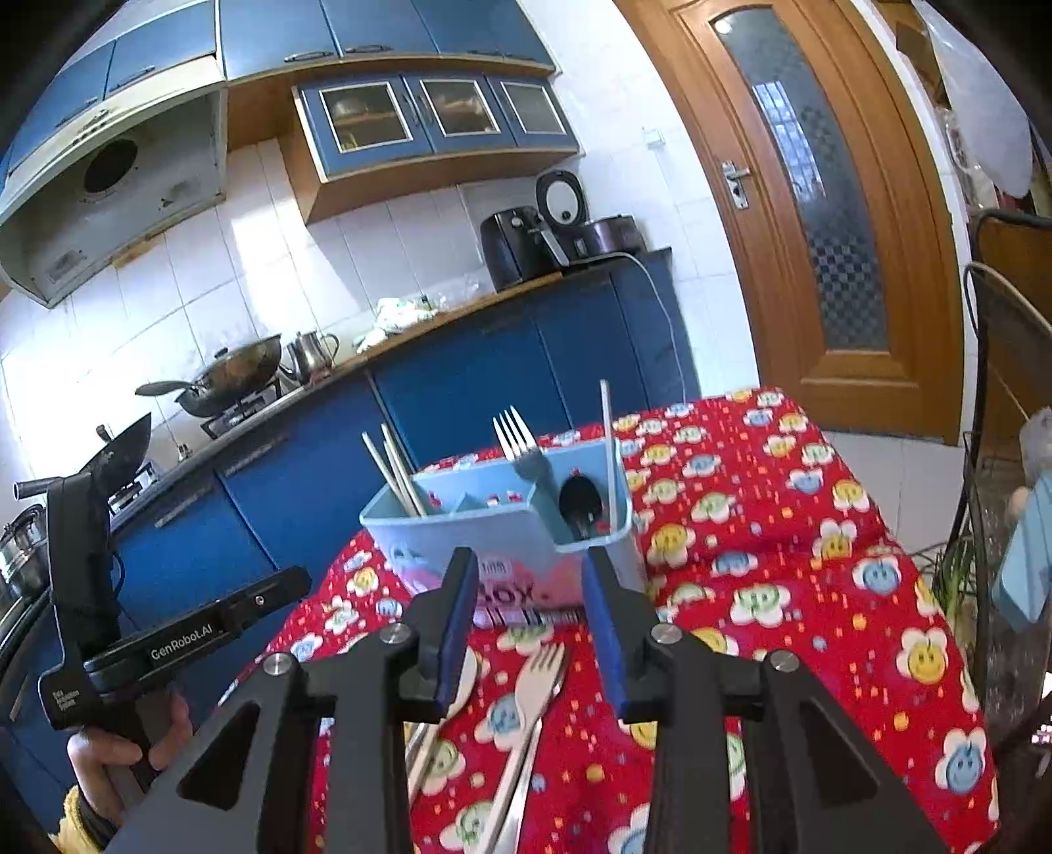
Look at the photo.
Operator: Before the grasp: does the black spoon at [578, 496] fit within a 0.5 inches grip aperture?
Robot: No
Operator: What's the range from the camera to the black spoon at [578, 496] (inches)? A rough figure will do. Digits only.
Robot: 11
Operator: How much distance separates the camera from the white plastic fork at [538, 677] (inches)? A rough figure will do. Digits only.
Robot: 8
